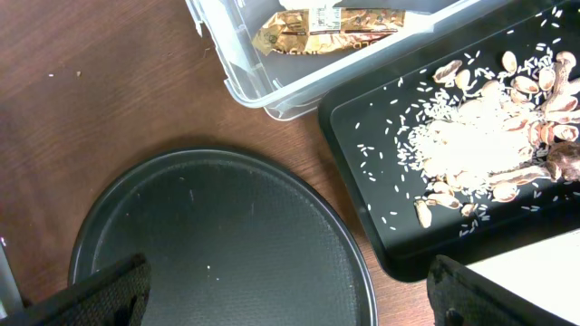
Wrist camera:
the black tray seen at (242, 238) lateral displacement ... Left 5.1 centimetres.
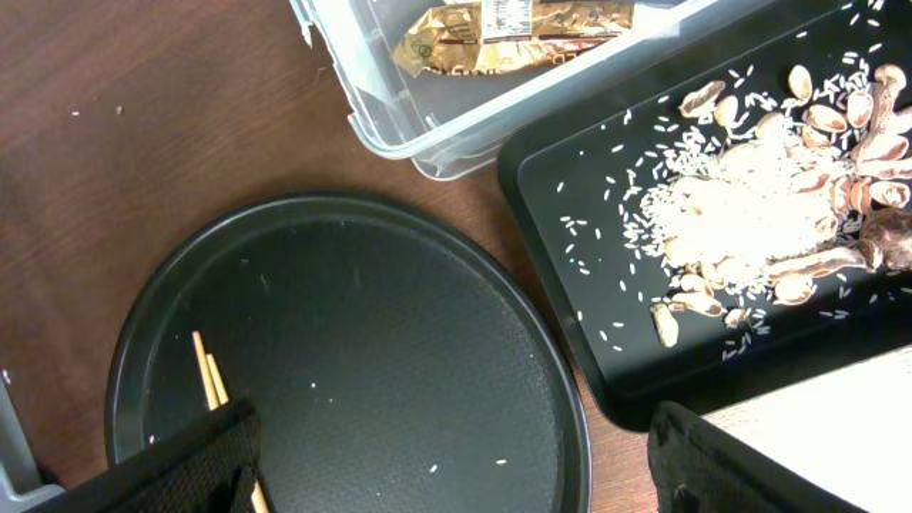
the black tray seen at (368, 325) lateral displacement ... Left 6.0 centimetres.
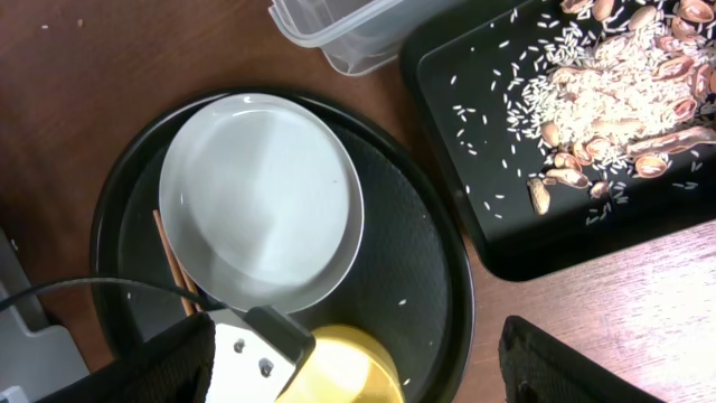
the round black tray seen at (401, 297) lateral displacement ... Right 3.8 centimetres.
